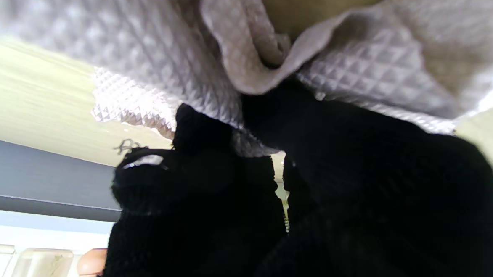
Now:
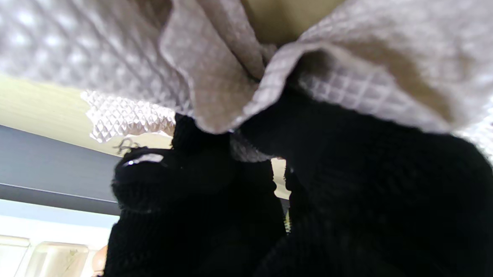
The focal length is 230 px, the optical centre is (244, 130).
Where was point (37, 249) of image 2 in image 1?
[22, 255]
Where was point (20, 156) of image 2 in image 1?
[5, 166]
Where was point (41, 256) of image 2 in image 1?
[26, 262]
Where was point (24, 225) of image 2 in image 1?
[9, 233]
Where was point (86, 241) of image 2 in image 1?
[71, 246]
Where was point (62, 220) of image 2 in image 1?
[47, 227]
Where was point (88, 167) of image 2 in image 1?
[73, 175]
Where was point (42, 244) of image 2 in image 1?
[27, 250]
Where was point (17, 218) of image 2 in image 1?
[3, 226]
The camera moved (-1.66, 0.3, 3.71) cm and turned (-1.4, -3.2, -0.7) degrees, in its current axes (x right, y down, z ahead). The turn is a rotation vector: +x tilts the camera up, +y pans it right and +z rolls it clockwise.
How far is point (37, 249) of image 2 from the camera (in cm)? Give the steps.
Same point in image 1: (22, 255)
Lens distortion: too large to triangulate
Depth ≈ 38.1 cm
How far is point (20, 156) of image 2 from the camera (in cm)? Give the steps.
Same point in image 1: (5, 166)
Lens distortion: too large to triangulate
Depth ≈ 41.8 cm
